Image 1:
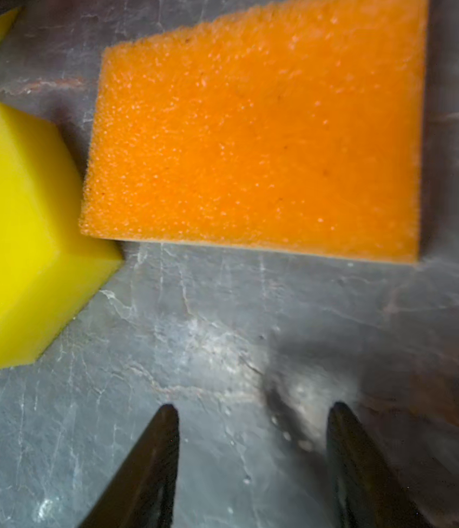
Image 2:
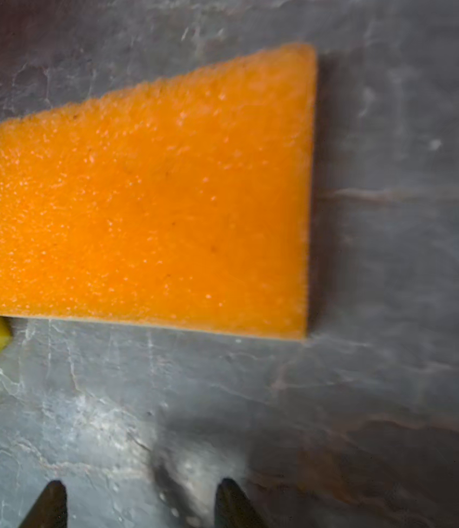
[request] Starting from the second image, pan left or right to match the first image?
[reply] left
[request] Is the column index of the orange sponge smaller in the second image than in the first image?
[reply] yes
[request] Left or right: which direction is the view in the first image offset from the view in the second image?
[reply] left
